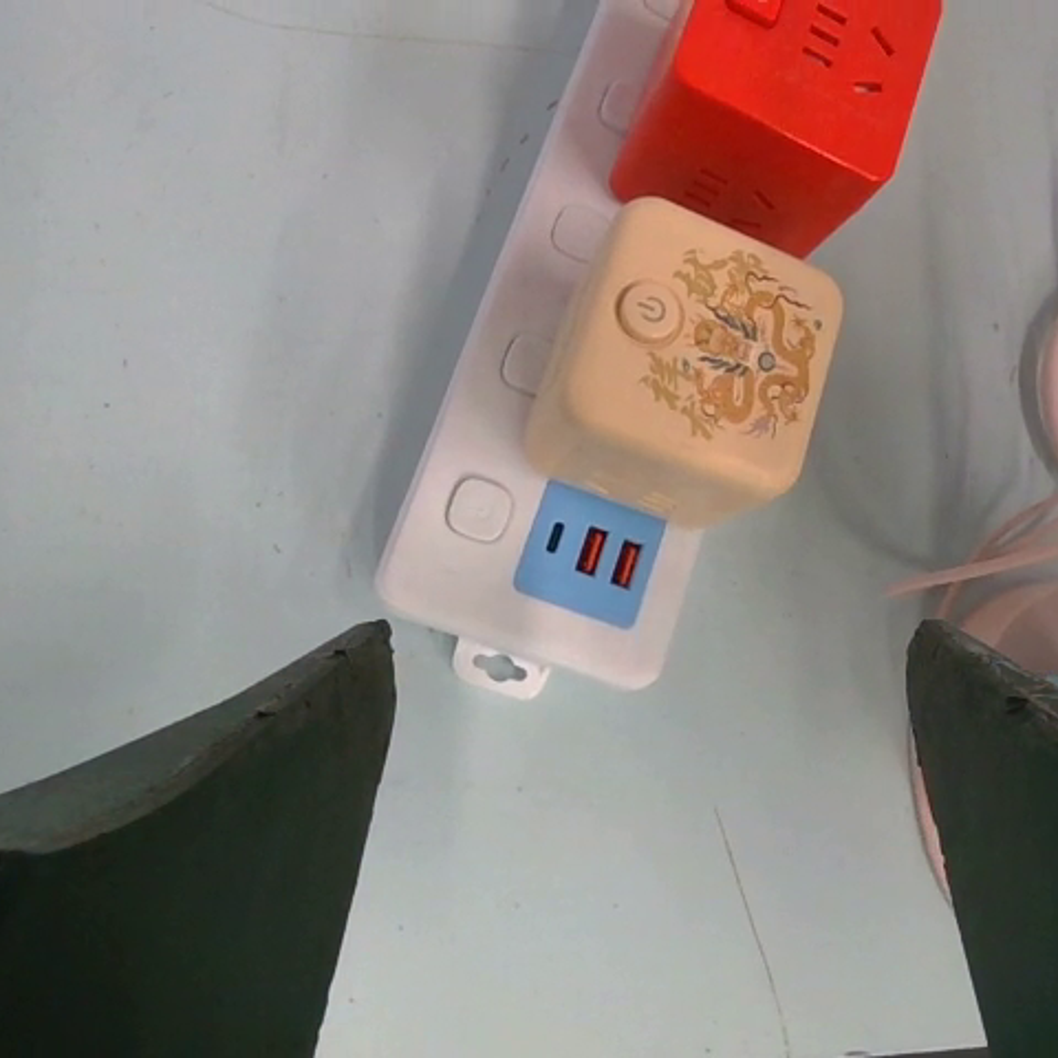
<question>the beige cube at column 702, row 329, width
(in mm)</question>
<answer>58 millimetres</answer>
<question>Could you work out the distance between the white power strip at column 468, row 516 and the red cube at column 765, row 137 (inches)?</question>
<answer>4.6 inches</answer>
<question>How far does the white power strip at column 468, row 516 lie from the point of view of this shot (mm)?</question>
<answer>243 millimetres</answer>
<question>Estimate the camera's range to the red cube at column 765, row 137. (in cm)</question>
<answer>22.0 centimetres</answer>
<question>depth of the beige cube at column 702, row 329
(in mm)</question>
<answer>204 millimetres</answer>
